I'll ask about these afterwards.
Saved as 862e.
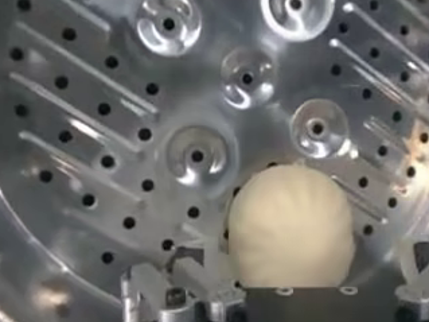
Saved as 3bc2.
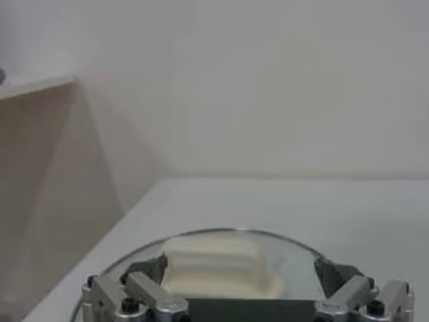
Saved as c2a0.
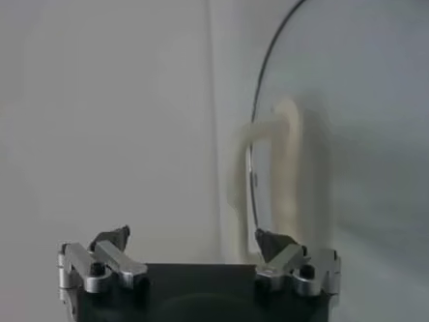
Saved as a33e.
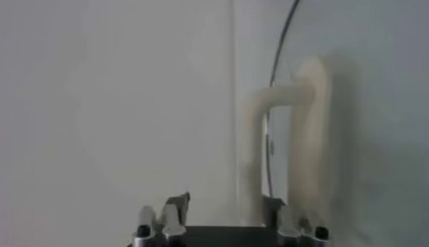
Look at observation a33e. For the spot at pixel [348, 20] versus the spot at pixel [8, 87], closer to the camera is the spot at pixel [348, 20].
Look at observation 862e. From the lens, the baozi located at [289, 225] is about 23.8 cm away.
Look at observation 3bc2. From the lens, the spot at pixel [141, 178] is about 74.2 cm away.
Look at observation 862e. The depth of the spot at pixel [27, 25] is 24.1 cm.
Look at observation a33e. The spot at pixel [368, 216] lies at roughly 15.3 cm from the camera.
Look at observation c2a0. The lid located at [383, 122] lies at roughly 18.1 cm from the camera.
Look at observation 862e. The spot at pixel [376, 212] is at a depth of 26.7 cm.
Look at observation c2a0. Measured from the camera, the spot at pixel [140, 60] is 52.8 cm away.
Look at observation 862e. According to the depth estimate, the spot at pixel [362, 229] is 27.0 cm from the camera.
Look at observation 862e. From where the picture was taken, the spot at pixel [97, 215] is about 26.1 cm away.
